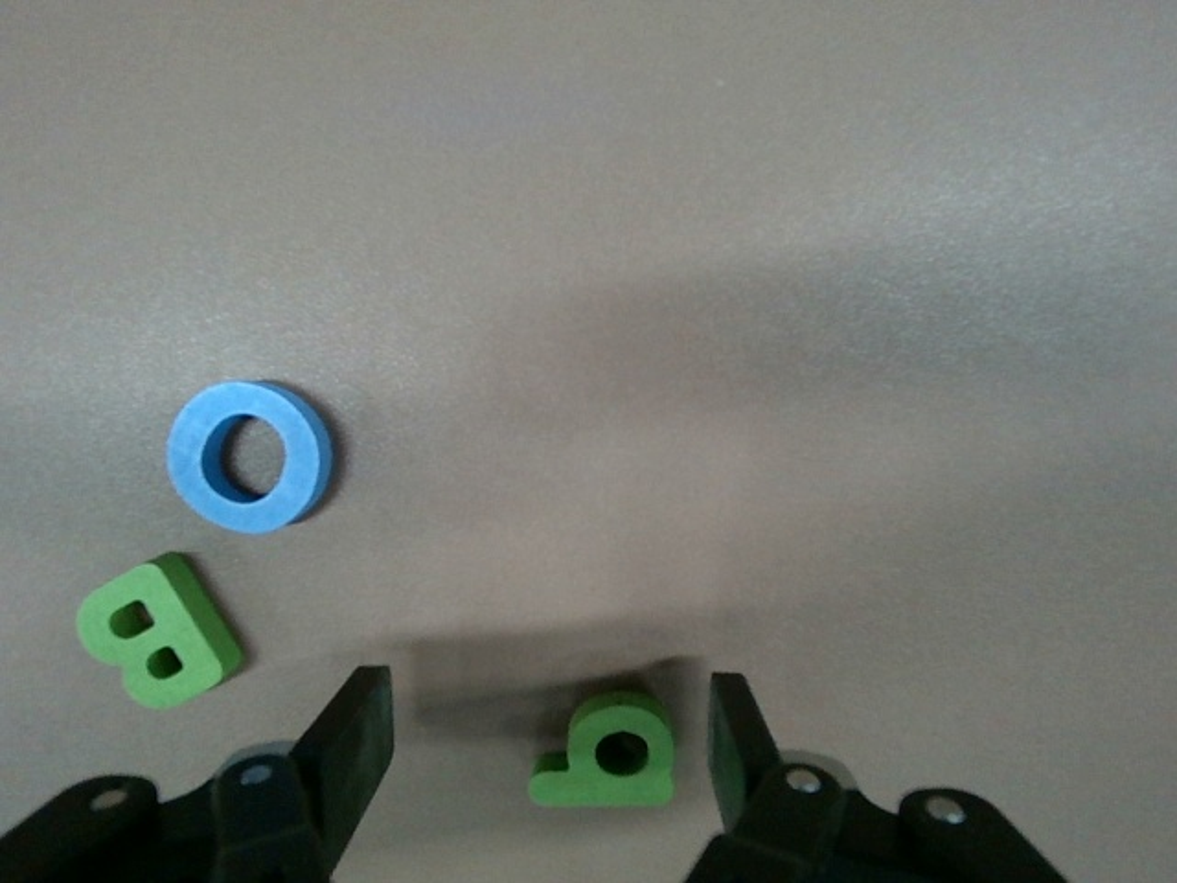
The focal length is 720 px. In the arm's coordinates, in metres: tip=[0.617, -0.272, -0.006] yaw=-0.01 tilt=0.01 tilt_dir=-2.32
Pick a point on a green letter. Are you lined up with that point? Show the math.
Green letter: at (611, 751)
Where the gripper would land: (549, 719)
Offset right in the picture ≈ 0.014 m
Offset up in the picture ≈ -0.007 m
Picture right, in the arm's axes = (cos(yaw), sin(yaw)) = (cos(-0.01), sin(-0.01)) = (1.000, -0.010)
Picture up, in the arm's axes = (-sin(yaw), cos(yaw)) = (0.010, 1.000)
Move = offset right · picture right + offset up · picture up = 0.014 · (1.000, -0.010) + (-0.007) · (0.010, 1.000) = (0.014, -0.007) m
Goal = tip + move = (0.617, -0.272) + (0.014, -0.007) = (0.631, -0.279) m
Distance to move = √(0.014² + (-0.007)²) = 0.016 m
Lined up (within 0.02 m)? 0.016 < 0.02, so yes
